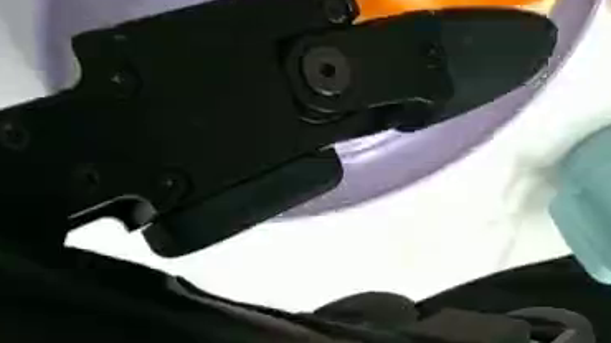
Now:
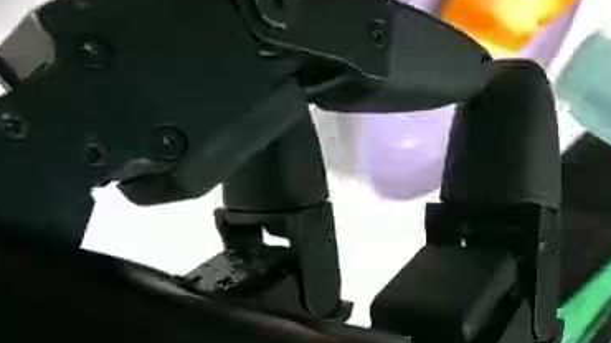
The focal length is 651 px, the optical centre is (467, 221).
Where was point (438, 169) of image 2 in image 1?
hidden
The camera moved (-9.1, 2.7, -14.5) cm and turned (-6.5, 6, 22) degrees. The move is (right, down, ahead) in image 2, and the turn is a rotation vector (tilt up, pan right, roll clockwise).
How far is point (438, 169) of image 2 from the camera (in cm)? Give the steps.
Same point in image 1: hidden, so can't triangulate
Depth by eye ≈ 41.5 cm
